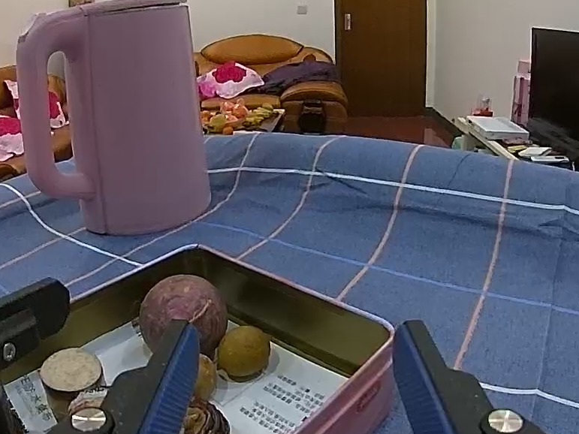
**Would the small yellow-brown round fruit seen at x=243, y=356 have a smaller row number than the kettle in an image array where row 0 is the top?**
no

**If this photo were rotated 180 degrees, which side of the small yellow-brown round fruit seen at x=243, y=356 would the kettle be on: right or left?**
right

**To make the small yellow-brown round fruit seen at x=243, y=356 bump the kettle by a sideways shove, should the shove go rightward or leftward, as the camera sees it?**
leftward

**If the photo were a map with north at the top, would the small yellow-brown round fruit seen at x=243, y=356 be south of the kettle?**
yes

